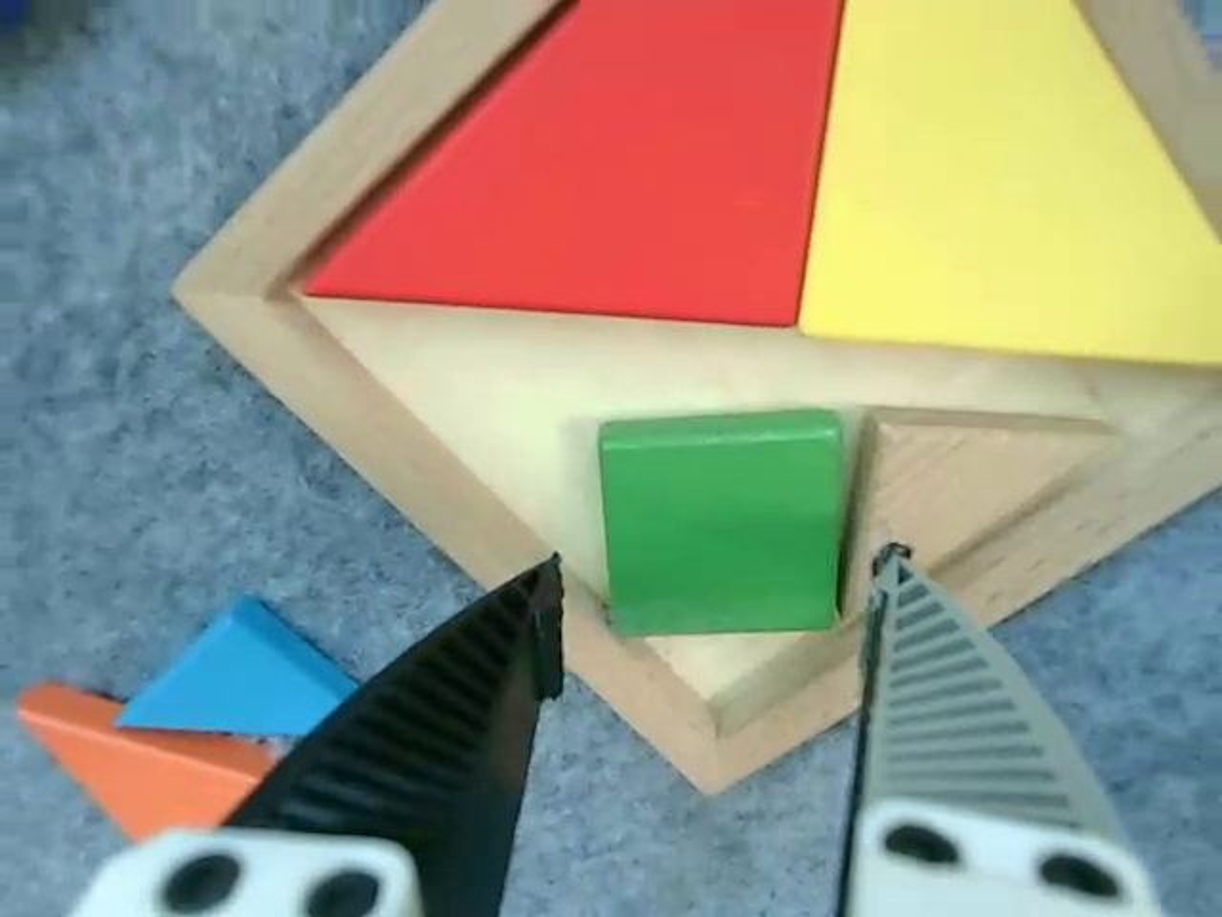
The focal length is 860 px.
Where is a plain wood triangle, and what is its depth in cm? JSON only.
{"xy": [965, 476], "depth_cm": 12.8}
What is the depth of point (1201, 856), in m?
0.17
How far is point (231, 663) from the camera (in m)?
0.15
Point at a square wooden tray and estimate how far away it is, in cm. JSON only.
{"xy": [285, 325], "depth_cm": 12.2}
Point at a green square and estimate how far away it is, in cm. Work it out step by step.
Position in the image: (722, 518)
Edges: (605, 530), (840, 517)
Size in the image = √((840 − 605)² + (530 − 517)²) = 235 px
Physical size ≈ 3.5 cm
Distance = focal length × physical size ÷ size in the image = 860 × 3.5 ÷ 235 = 12.8 cm
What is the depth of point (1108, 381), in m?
0.12
